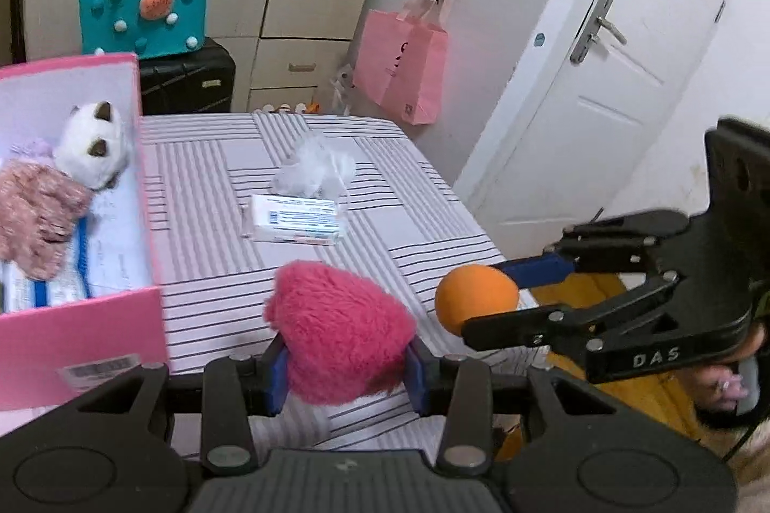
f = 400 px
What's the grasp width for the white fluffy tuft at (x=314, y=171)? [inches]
2.7 inches
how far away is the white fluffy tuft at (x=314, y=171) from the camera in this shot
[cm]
37.9 centimeters
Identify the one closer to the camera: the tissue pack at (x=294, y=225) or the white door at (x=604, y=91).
the tissue pack
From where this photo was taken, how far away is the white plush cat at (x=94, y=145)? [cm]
29.2 centimeters
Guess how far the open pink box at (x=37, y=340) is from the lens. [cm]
14.8 centimeters
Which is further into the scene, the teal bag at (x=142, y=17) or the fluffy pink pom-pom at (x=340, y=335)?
the teal bag
